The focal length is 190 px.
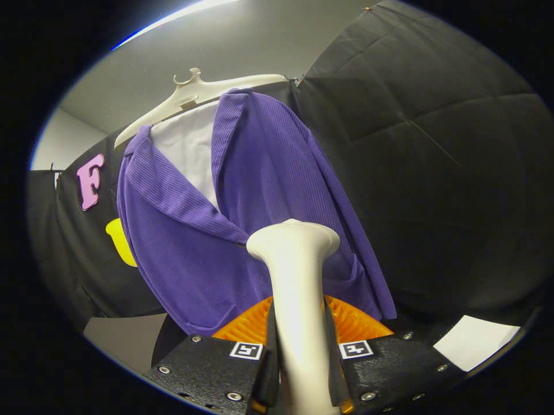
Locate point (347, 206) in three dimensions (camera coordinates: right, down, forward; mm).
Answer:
(108, -3, 276)

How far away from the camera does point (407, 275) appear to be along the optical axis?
58.7cm

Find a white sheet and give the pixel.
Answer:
[473, 343]

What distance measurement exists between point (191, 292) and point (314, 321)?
9.06 inches

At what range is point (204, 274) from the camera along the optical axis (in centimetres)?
24.5

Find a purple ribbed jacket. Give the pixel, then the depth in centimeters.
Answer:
(266, 190), 25.3 centimeters

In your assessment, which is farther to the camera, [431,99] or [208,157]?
[431,99]

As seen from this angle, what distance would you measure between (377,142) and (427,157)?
0.760 feet

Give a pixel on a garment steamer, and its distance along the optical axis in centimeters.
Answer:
(295,276), 12.0 centimeters

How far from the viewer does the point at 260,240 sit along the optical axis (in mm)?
161

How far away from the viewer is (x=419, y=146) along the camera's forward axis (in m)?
0.43

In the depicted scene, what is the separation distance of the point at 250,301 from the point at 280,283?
16.2 centimetres

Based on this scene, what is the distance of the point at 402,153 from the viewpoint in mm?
503

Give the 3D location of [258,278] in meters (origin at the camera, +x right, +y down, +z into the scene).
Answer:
(-0.027, 0.108, 0.237)

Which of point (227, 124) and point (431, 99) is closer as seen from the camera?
point (227, 124)

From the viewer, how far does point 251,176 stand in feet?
0.84

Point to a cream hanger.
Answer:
(197, 95)

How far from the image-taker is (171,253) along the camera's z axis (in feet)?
0.79

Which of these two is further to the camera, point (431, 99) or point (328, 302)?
point (431, 99)

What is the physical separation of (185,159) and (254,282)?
0.23 metres

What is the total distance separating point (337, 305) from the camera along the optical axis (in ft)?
0.34
